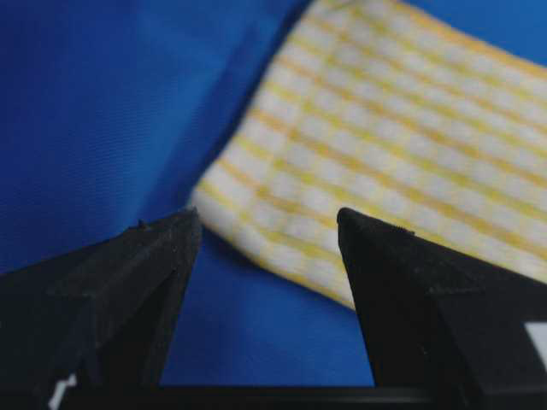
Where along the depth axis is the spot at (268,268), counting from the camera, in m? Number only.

0.200

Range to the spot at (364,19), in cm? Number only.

24.5

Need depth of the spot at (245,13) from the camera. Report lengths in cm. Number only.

24.4

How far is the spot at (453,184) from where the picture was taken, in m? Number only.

0.218

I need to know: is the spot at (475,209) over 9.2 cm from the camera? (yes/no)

Yes.

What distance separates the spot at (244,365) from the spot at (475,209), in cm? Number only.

10.8

